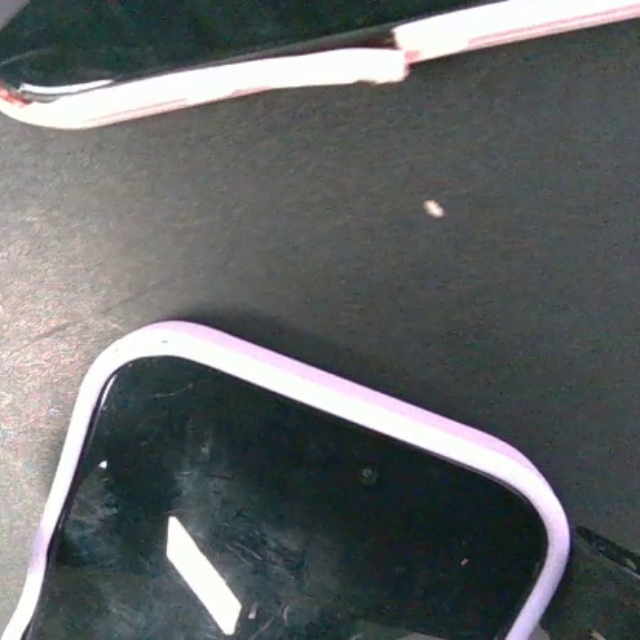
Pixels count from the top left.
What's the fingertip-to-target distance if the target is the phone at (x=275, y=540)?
5 millimeters
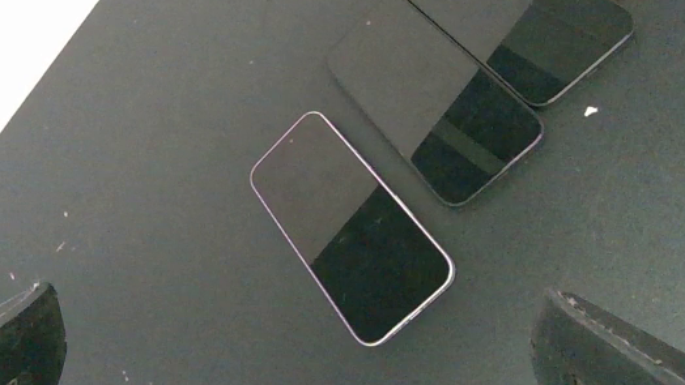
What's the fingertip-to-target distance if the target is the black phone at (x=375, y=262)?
215 millimeters
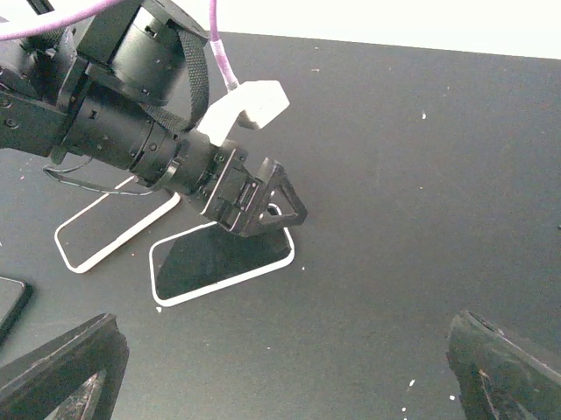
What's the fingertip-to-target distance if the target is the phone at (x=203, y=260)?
288 millimeters
